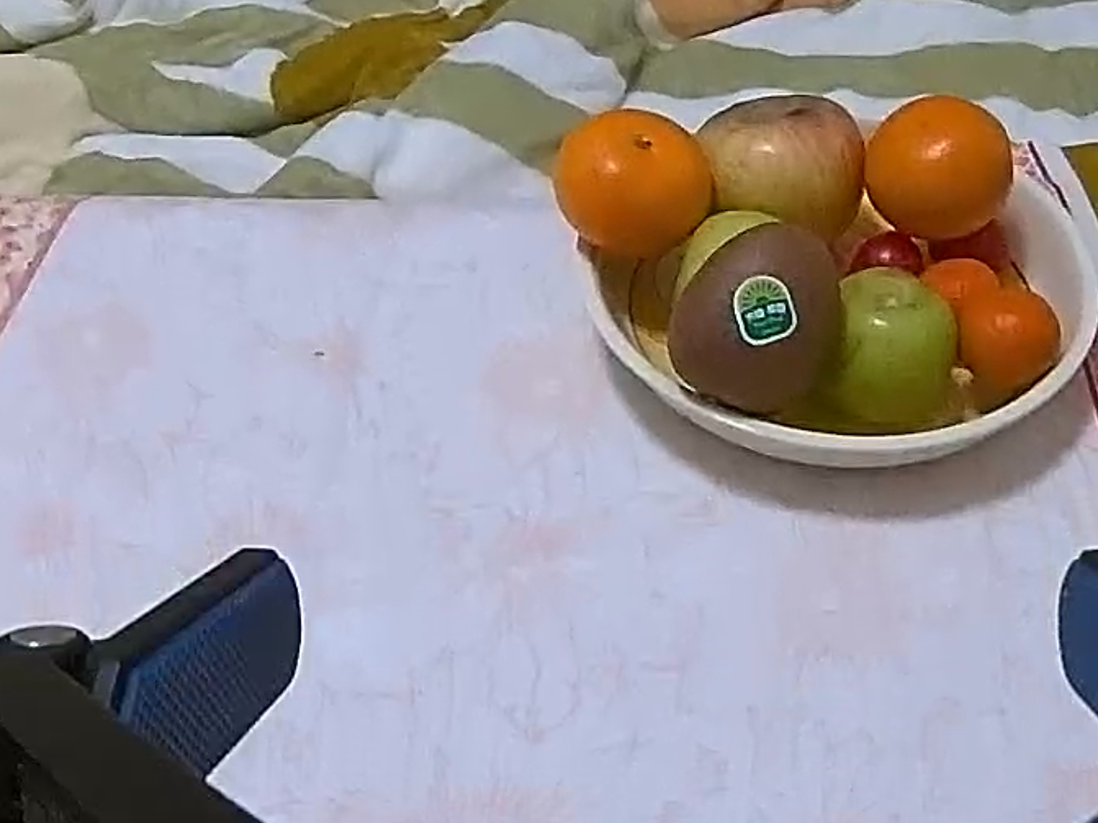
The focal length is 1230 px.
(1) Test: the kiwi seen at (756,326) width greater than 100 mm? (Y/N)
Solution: N
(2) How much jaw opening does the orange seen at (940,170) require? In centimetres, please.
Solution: 5.7 cm
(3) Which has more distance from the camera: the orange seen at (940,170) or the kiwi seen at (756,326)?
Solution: the orange
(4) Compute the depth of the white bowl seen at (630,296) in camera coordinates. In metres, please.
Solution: 0.470 m
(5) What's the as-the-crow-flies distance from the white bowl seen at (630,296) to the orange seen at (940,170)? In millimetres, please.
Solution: 127 mm
